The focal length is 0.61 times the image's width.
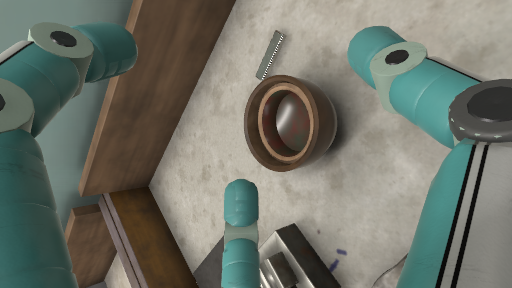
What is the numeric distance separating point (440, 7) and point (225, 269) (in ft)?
0.63

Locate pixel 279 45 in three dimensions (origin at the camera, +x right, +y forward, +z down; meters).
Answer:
(0.020, 0.272, -0.084)

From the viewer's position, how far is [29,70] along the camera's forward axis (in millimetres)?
76

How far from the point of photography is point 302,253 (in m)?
0.25

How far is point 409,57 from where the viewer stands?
0.09 meters

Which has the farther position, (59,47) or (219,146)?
(219,146)

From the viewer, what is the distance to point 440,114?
0.250 ft

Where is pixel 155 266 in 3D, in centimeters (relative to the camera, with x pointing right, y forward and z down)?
(-11.9, 37.4, 14.5)

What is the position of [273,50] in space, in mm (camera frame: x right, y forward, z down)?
(15, 275, -81)

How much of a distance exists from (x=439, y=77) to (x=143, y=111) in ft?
1.04

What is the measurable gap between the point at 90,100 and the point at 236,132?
0.17 m

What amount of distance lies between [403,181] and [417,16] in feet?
0.35

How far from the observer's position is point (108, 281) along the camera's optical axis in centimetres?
58.4

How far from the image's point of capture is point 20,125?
65mm

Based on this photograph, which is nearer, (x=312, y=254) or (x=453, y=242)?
(x=453, y=242)

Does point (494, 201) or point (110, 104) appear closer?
point (494, 201)

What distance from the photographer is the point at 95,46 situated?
3.86 inches

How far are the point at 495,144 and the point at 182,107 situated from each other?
1.132ft

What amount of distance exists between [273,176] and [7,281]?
25.0cm

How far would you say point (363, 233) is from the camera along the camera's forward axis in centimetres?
23.3

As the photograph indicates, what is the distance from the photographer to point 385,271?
0.732ft

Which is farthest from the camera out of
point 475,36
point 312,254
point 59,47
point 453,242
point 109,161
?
point 109,161

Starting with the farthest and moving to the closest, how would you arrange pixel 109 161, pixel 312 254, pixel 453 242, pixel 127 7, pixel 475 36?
pixel 109 161
pixel 127 7
pixel 312 254
pixel 475 36
pixel 453 242
